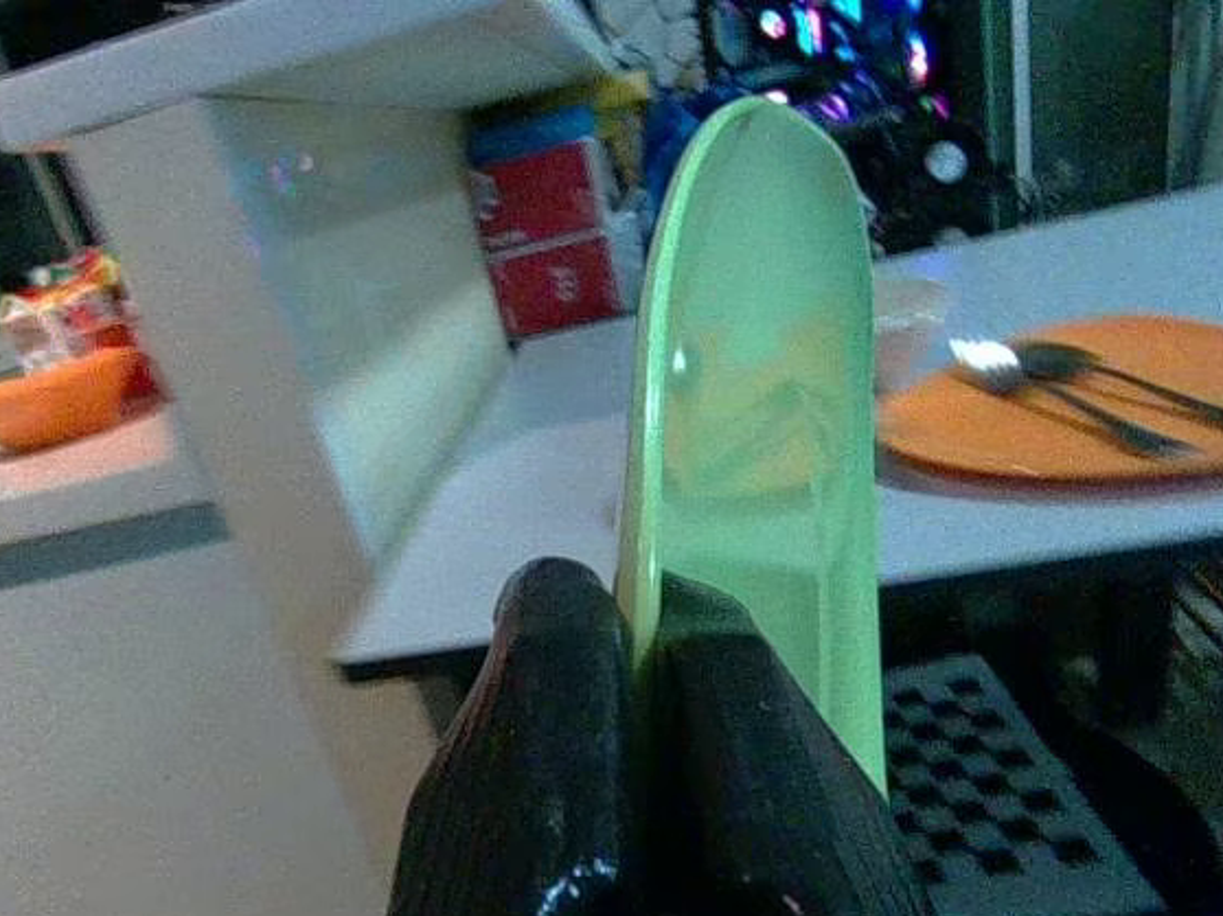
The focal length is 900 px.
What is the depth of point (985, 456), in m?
0.444
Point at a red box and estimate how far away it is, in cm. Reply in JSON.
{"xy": [544, 196], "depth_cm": 100.6}
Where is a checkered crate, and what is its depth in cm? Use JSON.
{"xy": [1011, 853], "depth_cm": 78.0}
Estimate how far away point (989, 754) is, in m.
0.886
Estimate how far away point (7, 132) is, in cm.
50.6
